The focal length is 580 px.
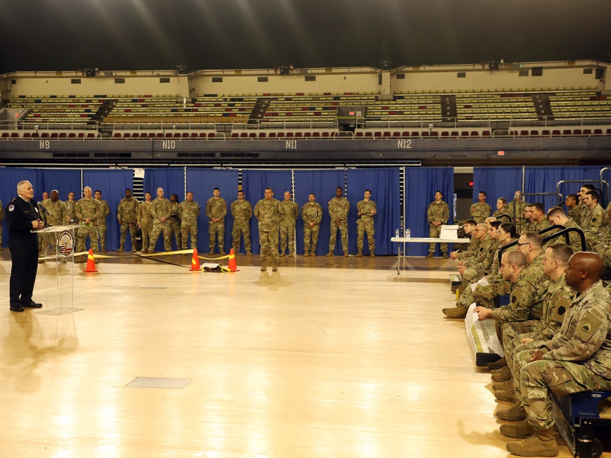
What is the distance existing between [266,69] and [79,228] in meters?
13.0

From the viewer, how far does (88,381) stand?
15.5 feet

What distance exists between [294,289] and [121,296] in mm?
2647

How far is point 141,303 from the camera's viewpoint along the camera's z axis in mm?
8117

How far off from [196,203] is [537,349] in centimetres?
1205

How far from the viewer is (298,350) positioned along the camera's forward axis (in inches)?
222

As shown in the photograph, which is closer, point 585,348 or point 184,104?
point 585,348

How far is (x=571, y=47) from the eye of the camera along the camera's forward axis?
22064mm

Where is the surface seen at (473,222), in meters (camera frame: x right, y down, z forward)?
(2.63, -0.10, 9.00)

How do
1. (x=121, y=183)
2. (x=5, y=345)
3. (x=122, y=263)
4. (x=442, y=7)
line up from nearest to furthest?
1. (x=5, y=345)
2. (x=122, y=263)
3. (x=121, y=183)
4. (x=442, y=7)

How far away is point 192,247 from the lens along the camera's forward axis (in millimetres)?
14813

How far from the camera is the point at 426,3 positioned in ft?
71.8

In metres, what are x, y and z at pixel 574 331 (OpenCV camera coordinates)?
(1.53, 0.58, 3.25)

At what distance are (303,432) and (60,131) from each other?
19.8 m

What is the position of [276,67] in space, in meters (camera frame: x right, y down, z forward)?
(-1.21, -6.76, 24.18)

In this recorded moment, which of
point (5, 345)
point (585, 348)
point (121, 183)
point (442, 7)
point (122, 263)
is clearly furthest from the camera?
point (442, 7)

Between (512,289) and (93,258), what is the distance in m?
9.41

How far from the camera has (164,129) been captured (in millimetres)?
20740

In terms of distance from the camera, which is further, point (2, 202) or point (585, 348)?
point (2, 202)

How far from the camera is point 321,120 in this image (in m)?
21.0

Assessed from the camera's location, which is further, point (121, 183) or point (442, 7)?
point (442, 7)

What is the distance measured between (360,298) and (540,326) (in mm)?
4559

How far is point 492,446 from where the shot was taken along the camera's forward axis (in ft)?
11.3
